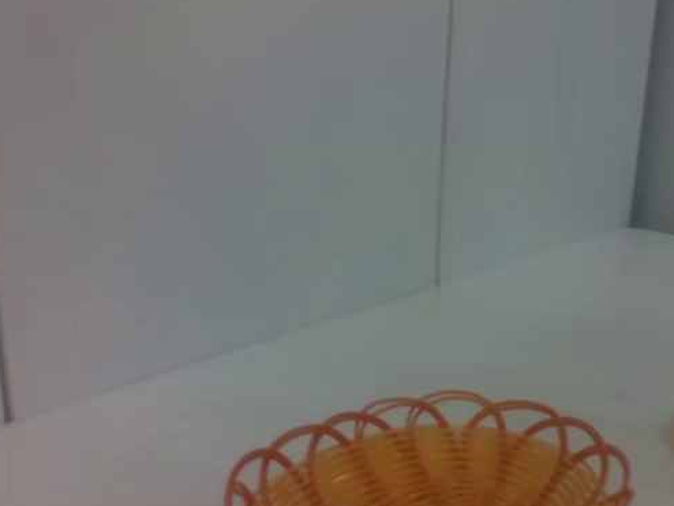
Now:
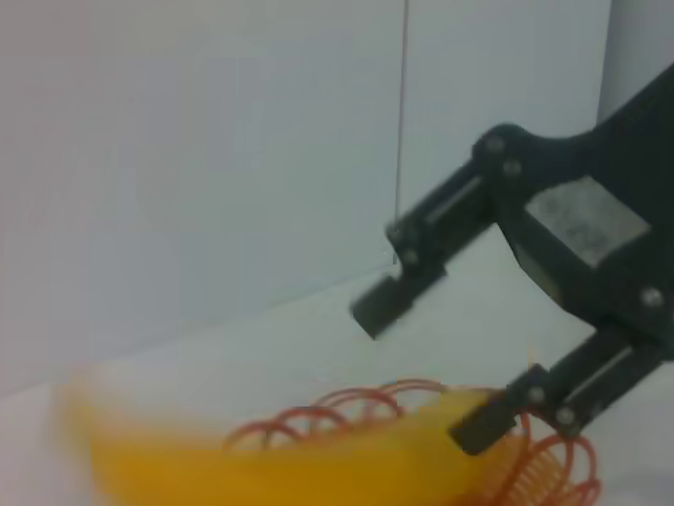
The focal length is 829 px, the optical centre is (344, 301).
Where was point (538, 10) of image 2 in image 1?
[581, 44]
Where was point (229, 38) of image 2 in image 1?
[285, 72]
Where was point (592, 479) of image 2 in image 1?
[625, 489]
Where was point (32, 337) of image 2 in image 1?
[97, 348]
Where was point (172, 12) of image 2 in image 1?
[233, 48]
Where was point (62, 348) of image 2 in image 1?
[123, 360]
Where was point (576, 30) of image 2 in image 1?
[619, 63]
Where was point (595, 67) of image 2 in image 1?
[638, 99]
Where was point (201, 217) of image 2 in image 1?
[254, 239]
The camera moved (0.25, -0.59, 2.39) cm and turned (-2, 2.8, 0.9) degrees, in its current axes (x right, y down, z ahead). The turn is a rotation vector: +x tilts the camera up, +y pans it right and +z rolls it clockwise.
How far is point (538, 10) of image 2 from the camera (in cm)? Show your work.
Match in image 1: (581, 44)
Lens distortion: small
Without the rotation = (581, 44) rotated by (2, -2.8, -0.9) degrees = (536, 12)
Parallax in x = 536 - 538 = -2 px, too small to triangulate
Estimated depth ≈ 79.7 cm
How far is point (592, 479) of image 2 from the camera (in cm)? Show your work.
Match in image 1: (625, 489)
Lens distortion: small
Without the rotation = (625, 489) rotated by (2, -2.8, -0.9) degrees = (581, 452)
Parallax in y = 452 - 479 = -27 px
Pixels from centre = 452 - 301 = 151 px
Depth = (focal length · move down - pixels from centre · move ahead) / parallax = (829 · (-0.59) - 151 · 2.39) / (-27) = (-489.11 - 360.89) / (-27) = -850 / (-27) = 31.5 cm
